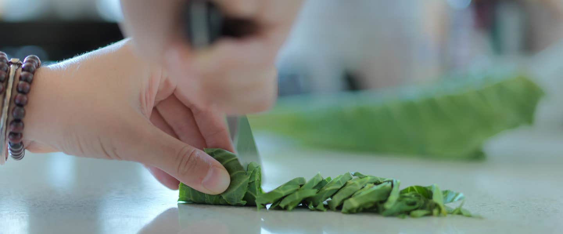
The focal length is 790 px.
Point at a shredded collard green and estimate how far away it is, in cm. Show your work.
Position in the image: (327, 194)
Edges: (180, 185), (471, 214)
Size in pixels = √((471 - 180)² + (214 - 185)²) = 292 px
Actual size ≈ 17.5 cm
Distance = focal length × actual size / size in pixels = 790 × 17.5 / 292 = 47.3 cm
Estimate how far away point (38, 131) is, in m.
0.480
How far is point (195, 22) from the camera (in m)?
0.319
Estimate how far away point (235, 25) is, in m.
0.329
